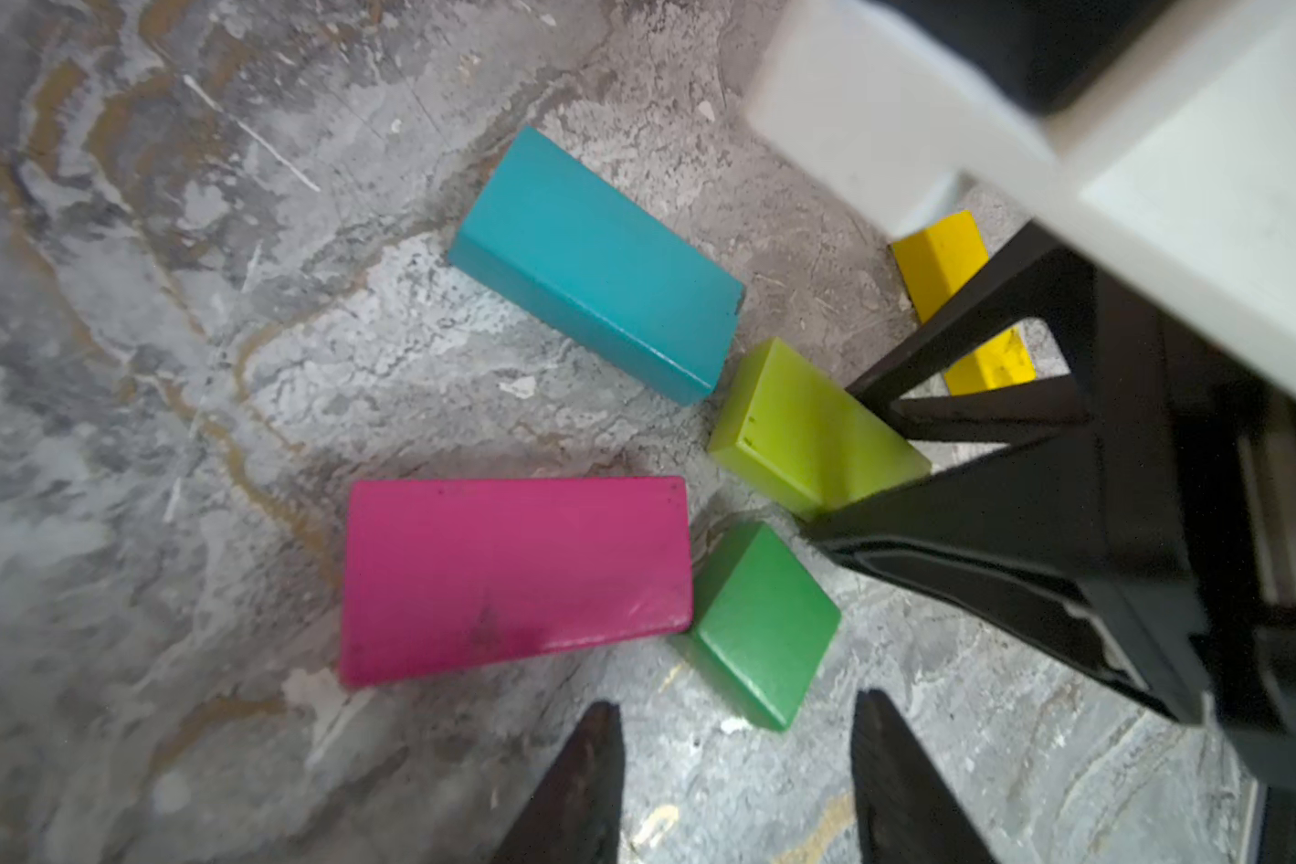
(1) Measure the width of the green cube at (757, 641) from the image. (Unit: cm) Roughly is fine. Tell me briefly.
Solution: Roughly 3 centimetres.
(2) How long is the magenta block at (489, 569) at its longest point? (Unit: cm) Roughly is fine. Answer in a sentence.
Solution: It's 6 centimetres long.
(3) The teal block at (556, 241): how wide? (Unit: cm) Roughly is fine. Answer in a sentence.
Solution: That'd be about 3 centimetres.
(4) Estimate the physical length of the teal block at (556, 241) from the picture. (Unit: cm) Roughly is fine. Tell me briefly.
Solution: Roughly 6 centimetres.
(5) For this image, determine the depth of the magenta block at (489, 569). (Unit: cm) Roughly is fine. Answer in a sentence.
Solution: It's 10 centimetres away.
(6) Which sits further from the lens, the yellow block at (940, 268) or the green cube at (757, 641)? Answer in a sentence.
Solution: That's the yellow block.
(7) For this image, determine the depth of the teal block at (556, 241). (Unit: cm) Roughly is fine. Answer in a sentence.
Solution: The depth is 12 centimetres.
